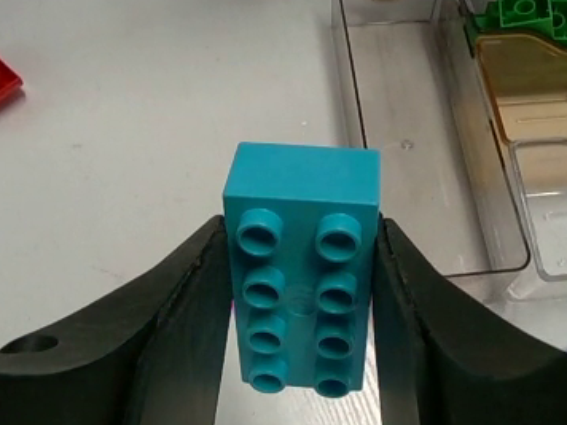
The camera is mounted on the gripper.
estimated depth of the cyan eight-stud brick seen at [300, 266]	13.8 centimetres
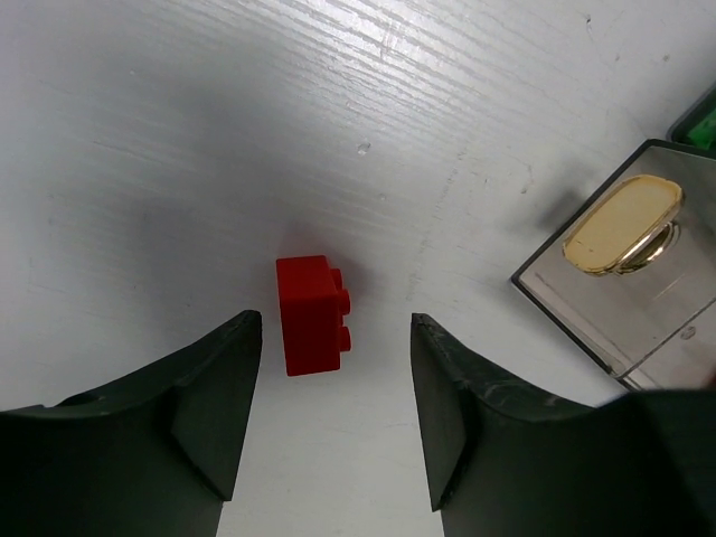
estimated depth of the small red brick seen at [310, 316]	14.5 centimetres
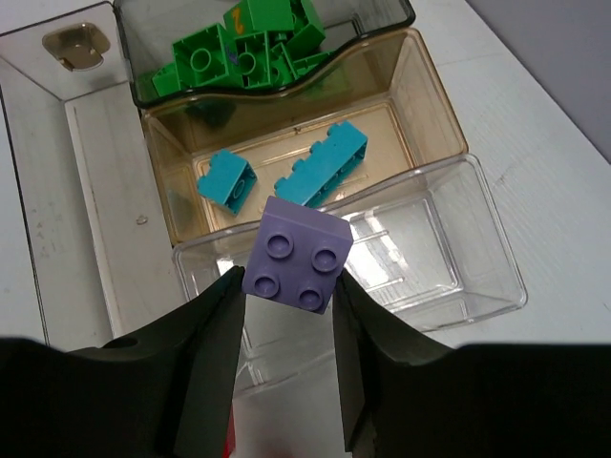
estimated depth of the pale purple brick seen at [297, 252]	13.0 centimetres
